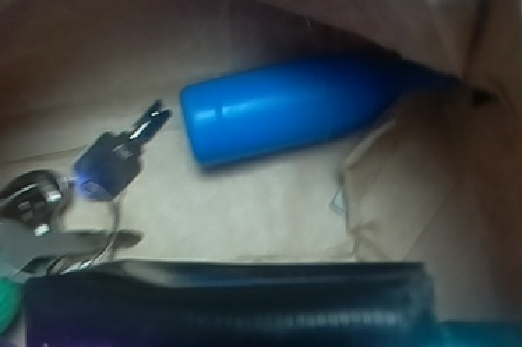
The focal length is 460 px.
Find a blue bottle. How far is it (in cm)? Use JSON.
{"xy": [307, 101], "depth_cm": 18.6}
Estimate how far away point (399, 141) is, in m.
0.202
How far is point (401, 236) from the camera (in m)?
0.199
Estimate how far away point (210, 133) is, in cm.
18.2
